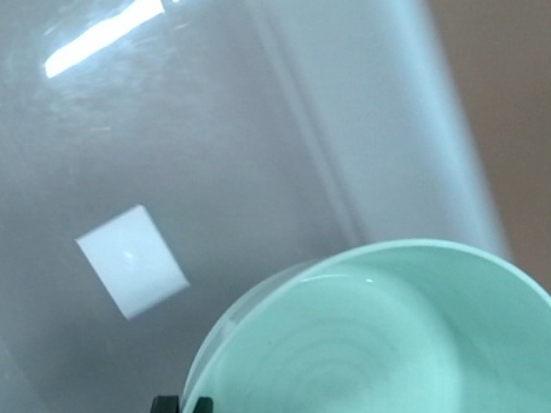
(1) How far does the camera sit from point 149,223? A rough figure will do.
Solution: 25 centimeters
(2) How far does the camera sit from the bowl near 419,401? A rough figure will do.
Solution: 19 centimeters
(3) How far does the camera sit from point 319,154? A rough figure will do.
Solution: 26 centimeters
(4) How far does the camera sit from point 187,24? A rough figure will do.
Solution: 23 centimeters
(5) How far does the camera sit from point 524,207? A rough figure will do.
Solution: 30 centimeters
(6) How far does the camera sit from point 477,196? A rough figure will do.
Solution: 29 centimeters
